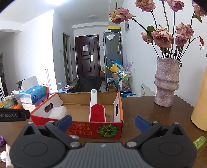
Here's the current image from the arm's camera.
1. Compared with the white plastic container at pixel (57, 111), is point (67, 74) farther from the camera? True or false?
True
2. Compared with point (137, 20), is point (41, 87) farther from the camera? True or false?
False
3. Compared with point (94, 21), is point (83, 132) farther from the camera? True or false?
False
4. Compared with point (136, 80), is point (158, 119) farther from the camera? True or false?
False
